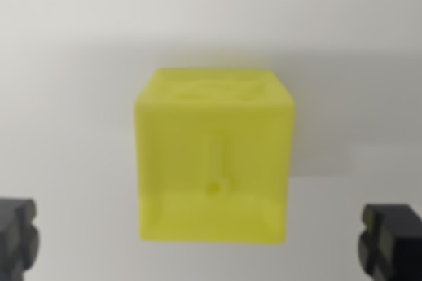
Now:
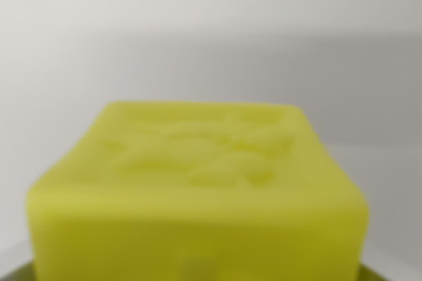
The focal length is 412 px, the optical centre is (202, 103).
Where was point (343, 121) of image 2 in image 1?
[371, 147]
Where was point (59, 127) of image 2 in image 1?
[53, 158]
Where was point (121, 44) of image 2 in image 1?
[121, 65]
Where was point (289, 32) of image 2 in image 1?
[310, 50]
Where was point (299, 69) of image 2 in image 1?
[321, 90]
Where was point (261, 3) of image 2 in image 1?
[278, 18]
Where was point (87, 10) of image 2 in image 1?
[82, 28]
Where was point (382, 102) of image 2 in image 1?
[415, 125]
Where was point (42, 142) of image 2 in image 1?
[34, 175]
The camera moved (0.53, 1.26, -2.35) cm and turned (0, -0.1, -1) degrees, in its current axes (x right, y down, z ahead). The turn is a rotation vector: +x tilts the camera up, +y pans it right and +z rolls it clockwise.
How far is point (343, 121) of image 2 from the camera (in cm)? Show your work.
Same point in image 1: (371, 147)
Lens distortion: small
Corrected for the turn = (371, 147) rotated by (0, 0.1, 1) degrees = (371, 150)
Parallax in y = 150 - 121 = 29 px
Pixels from centre = 150 - 103 = 47 px
Depth = (focal length · move down - pixels from centre · move ahead) / parallax = (412 · 1.26 - 47 · (-2.35)) / 29 = (519.12 - (-110.45)) / 29 = 629.57 / 29 = 21.7 cm
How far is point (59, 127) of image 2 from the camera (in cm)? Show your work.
Same point in image 1: (53, 158)
Lens distortion: small
Corrected for the turn = (53, 158) rotated by (0, 0.1, 1) degrees = (53, 155)
Parallax in y = 155 - 127 = 28 px
Pixels from centre = 155 - 103 = 52 px
Depth = (focal length · move down - pixels from centre · move ahead) / parallax = (412 · 1.26 - 52 · (-2.35)) / 28 = (519.12 - (-122.2)) / 28 = 641.32 / 28 = 22.9 cm
